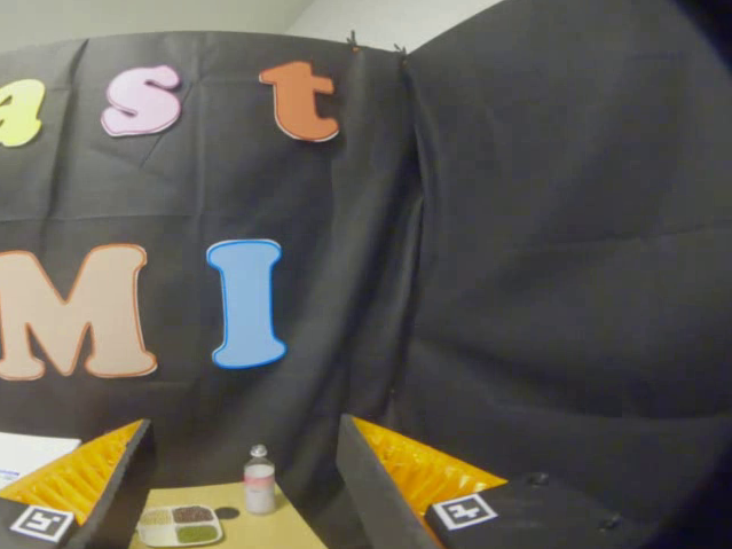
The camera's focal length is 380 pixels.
How far away does the spot at [479, 348] sit from the point where this was shot?
about 32.3 inches
How far away does the spot at [146, 279] sit from the point where this was shot?
about 26.4 inches
How far away does the spot at [250, 425] sit from the point where this was shot?
about 30.9 inches
How far away does the spot at [171, 512] sit from the point where this was shot?
about 21.7 inches
